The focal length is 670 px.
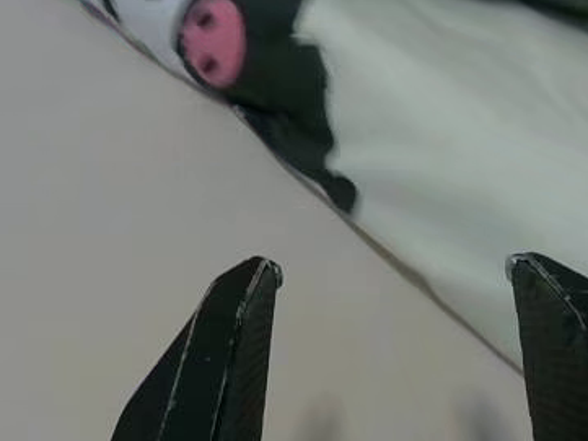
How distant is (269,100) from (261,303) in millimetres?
197

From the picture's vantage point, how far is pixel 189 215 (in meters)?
0.284

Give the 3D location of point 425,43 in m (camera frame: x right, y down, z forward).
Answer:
(0.051, -0.069, 0.254)

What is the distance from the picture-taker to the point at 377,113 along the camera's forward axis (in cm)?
24.5

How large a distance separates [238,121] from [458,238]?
0.134m

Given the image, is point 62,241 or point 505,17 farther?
point 62,241

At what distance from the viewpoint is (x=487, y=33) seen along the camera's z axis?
252mm

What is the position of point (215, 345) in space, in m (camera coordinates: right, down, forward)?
(-0.009, 0.015, 0.084)

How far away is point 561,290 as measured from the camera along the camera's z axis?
3.56 inches

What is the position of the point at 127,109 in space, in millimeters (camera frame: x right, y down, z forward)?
(-83, -56, 342)

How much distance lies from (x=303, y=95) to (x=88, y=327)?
0.406 ft

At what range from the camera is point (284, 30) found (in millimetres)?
283

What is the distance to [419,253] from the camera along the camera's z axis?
0.224m

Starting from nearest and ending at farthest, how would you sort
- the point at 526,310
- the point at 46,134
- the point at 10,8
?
1. the point at 526,310
2. the point at 46,134
3. the point at 10,8

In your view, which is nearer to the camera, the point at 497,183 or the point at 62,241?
the point at 497,183

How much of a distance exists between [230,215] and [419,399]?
11.2 cm

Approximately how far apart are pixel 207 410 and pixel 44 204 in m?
0.269

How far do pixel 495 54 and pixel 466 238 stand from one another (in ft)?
0.250

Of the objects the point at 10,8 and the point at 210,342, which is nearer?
the point at 210,342

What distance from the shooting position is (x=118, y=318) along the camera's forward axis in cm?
26.4

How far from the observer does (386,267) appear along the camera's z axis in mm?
237

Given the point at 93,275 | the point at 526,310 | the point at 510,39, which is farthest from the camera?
the point at 93,275

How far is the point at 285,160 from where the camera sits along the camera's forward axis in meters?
0.276
